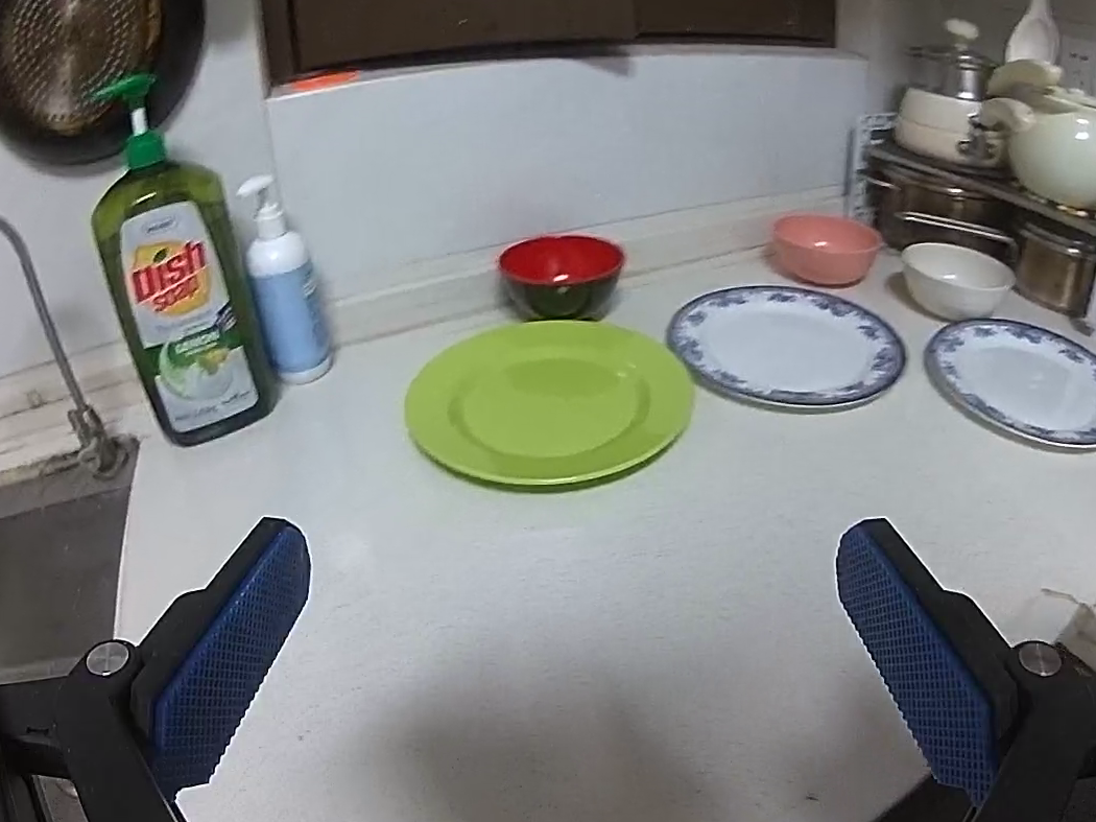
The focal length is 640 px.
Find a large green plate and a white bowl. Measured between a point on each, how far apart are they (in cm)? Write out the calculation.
Large green plate: pixel (530, 405), depth ≈ 49.7 cm
White bowl: pixel (966, 292), depth ≈ 55.2 cm
Offset in the image plane ≈ 43.5 cm
Depth offset = 55.2 − 49.7 = 5.5 cm
Total distance = √(offset in the image plane² + depth offset²) = √(43.5² + 5.5²) = 43.8 cm
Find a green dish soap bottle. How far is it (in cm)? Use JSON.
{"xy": [165, 236], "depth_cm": 39.0}
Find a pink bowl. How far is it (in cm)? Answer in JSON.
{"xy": [809, 259], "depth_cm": 65.6}
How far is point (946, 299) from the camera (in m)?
0.573
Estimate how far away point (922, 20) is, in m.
0.755
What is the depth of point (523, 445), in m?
0.451
